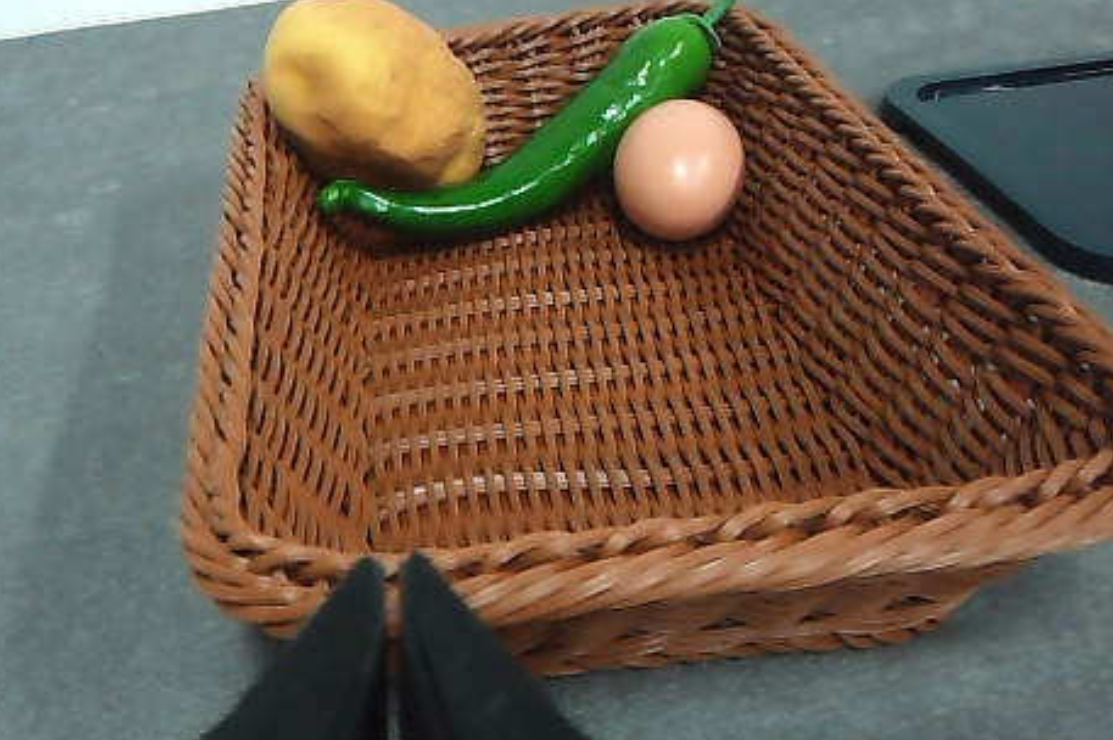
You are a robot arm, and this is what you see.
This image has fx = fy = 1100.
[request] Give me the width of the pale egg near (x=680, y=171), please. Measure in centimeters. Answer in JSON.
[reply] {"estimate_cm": 4}
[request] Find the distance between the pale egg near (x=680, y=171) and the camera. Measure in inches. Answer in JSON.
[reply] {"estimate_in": 14}
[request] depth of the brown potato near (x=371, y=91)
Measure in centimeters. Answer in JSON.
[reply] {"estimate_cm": 36}
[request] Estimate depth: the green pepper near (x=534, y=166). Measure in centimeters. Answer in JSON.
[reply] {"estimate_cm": 39}
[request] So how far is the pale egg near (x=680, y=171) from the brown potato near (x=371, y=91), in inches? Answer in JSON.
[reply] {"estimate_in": 4}
